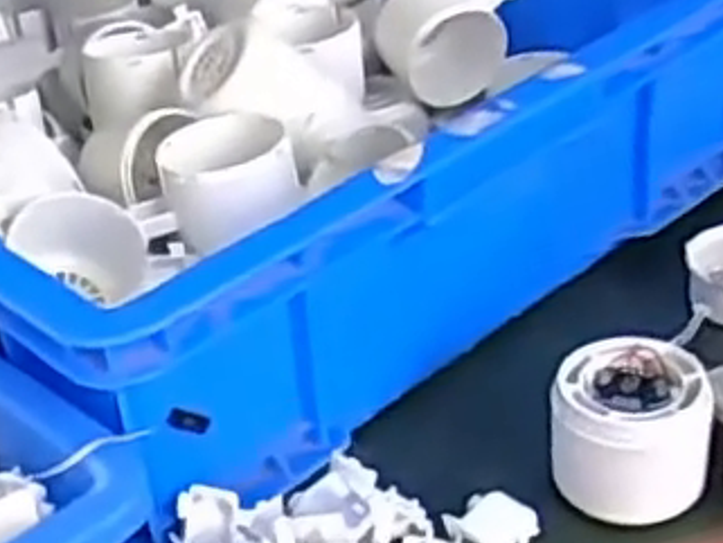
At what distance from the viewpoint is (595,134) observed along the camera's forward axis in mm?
618

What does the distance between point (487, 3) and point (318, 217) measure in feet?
0.864

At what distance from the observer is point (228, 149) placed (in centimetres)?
55.9

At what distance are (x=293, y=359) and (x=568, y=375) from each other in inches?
4.21

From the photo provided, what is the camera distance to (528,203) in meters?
0.599

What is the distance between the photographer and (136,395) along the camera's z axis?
1.482 ft

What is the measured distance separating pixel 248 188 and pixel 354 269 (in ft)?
0.239

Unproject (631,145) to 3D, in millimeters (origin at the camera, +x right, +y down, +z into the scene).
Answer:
(127, -59, 639)

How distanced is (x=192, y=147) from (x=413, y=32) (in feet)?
0.626

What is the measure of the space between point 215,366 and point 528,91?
181 mm

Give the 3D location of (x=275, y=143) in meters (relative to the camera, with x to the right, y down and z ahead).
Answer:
(-0.037, -0.054, 0.559)

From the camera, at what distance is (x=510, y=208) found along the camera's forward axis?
58.8 centimetres

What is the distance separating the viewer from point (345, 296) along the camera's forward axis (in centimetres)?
51.4

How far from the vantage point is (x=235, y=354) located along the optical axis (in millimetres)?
493

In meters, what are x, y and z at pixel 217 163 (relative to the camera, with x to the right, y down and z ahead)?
(-0.061, -0.046, 0.558)

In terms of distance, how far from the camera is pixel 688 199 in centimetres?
67.4

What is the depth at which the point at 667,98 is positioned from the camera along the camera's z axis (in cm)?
64.2

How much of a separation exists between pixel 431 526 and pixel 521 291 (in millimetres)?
150
